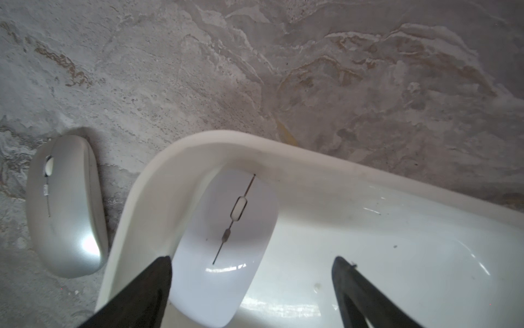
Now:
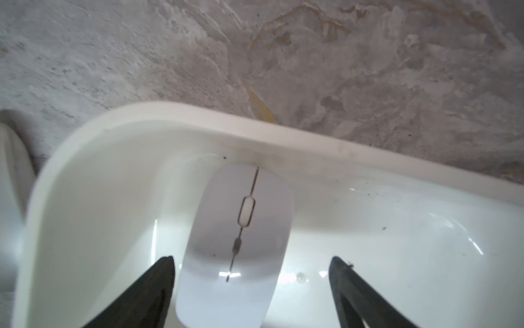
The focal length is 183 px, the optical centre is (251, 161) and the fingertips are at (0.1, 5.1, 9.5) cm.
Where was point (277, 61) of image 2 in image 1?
[301, 99]
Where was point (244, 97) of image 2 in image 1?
[273, 126]
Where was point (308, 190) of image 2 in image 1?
[325, 206]
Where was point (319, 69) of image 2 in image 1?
[336, 106]
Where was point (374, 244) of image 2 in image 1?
[387, 259]
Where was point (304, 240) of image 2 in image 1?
[320, 252]
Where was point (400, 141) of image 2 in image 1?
[407, 169]
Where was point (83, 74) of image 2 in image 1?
[146, 102]
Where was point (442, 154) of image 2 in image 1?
[446, 182]
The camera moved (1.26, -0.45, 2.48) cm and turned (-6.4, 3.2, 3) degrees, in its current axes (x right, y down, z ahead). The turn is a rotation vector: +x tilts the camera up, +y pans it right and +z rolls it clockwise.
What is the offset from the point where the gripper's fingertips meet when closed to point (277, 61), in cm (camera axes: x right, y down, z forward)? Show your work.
In image 1: (301, 99)
Lens distortion: small, but non-square pixels can throw off triangulation
Depth by eye ≈ 12.2 cm
Right of the camera ≈ 1.8 cm
Down from the camera ≈ -6.2 cm
From the fingertips = (right, down, depth) - fingertips = (1.8, -6.2, 12.2) - (0.1, 5.1, 9.5) = (1.7, -11.3, 2.7) cm
Between the fingers? no
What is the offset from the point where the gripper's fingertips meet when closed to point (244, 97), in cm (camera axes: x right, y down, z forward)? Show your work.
In image 1: (273, 126)
Lens distortion: small
Corrected for the turn = (273, 126) rotated by (6.4, -3.2, -3) degrees = (261, 104)
Disparity in x = 261 - 244 = 17 px
Pixels from centre = 261 - 251 = 10 px
Depth = (focal length × move right - pixels from centre × move ahead) / disparity = (183 × 1.26 - 10 × 2.48) / 17 = (230.58 - 24.8) / 17 = 205.78 / 17 = 12.1 cm
Right of the camera ≈ -0.4 cm
Down from the camera ≈ -4.0 cm
From the fingertips = (right, down, depth) - fingertips = (-0.4, -4.0, 12.1) - (0.1, 5.1, 9.5) = (-0.5, -9.1, 2.6) cm
Between the fingers? no
